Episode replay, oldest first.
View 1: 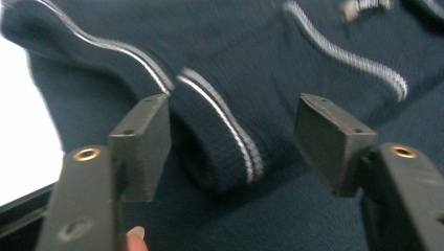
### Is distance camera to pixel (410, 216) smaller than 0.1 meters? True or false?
true

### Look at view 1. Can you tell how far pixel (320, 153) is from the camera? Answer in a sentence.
Its depth is about 0.093 meters.

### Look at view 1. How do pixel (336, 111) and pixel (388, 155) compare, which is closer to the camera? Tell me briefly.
pixel (388, 155)

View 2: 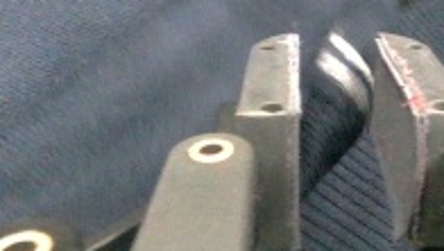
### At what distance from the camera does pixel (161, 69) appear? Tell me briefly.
Somewhere near 0.155 meters.

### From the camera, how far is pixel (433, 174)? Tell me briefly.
0.080 meters, roughly.

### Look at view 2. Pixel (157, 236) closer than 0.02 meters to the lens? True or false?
false

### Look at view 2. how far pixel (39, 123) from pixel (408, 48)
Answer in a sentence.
I get 0.099 meters.

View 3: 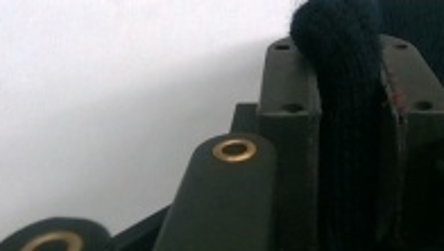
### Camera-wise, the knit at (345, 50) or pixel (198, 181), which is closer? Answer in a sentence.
Pixel (198, 181) sits closer.

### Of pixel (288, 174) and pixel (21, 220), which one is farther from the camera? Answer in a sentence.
That's pixel (21, 220).

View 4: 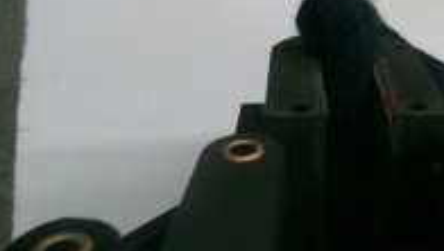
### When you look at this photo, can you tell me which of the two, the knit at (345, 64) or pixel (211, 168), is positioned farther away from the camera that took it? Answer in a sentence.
I think the knit at (345, 64).

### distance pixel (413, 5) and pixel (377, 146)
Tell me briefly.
Looks like 0.218 meters.

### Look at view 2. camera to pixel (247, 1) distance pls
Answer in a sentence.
Its depth is about 0.173 meters.

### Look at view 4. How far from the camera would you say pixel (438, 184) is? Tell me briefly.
About 0.077 meters.

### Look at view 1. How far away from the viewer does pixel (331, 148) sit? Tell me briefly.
0.086 meters from the camera.

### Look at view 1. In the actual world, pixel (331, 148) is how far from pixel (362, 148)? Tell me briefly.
Around 0.011 meters.

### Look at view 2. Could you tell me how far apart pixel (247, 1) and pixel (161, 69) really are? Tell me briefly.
Somewhere around 0.042 meters.

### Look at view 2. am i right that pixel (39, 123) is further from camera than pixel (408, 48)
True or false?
true

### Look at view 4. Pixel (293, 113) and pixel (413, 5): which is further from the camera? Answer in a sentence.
Pixel (413, 5) is deeper.

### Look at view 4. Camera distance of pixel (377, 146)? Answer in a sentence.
It's 0.090 meters away.

